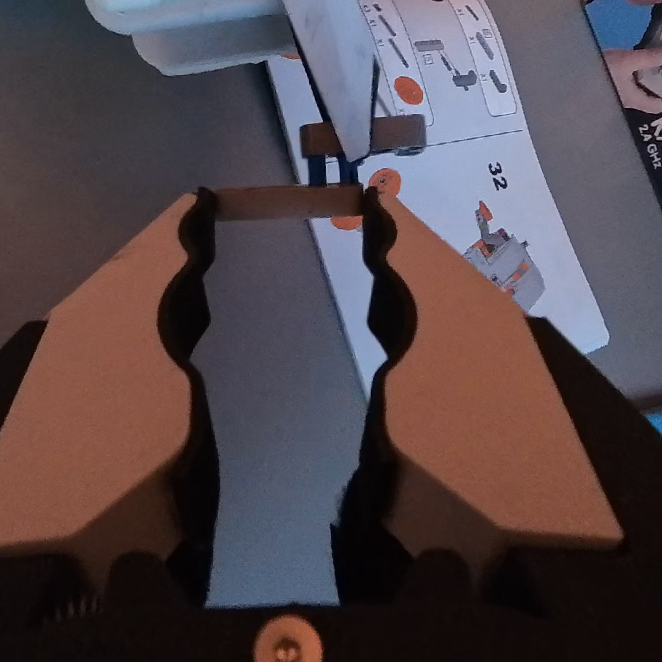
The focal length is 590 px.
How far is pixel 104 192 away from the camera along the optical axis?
178mm

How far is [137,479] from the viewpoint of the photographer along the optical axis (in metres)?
0.071

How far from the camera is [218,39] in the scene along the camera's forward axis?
6.04 inches

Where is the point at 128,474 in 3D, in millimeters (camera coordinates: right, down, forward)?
(-24, 16, 71)

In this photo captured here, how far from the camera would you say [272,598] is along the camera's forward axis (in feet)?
0.613

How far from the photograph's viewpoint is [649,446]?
0.078 metres

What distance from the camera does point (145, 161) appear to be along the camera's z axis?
185 millimetres

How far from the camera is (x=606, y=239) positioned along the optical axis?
0.280 m

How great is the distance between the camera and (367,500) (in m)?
0.205

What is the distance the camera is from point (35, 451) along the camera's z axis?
0.241 ft
